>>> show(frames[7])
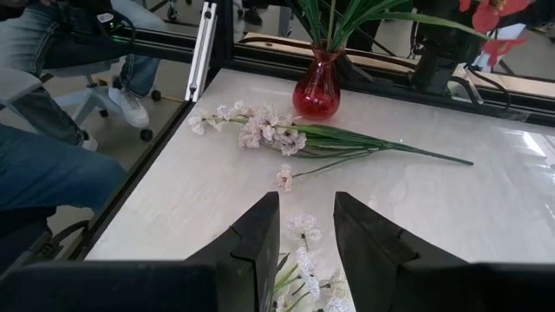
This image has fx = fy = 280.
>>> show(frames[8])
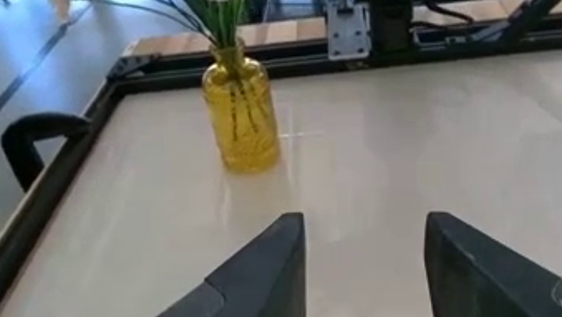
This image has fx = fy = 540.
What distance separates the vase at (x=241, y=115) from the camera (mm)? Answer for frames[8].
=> 512 millimetres.
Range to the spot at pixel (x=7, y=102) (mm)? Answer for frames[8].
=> 2635 millimetres.
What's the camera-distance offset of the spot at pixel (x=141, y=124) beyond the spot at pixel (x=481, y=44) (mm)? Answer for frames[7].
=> 1082 millimetres.
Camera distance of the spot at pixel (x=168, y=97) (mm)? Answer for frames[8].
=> 705 millimetres.
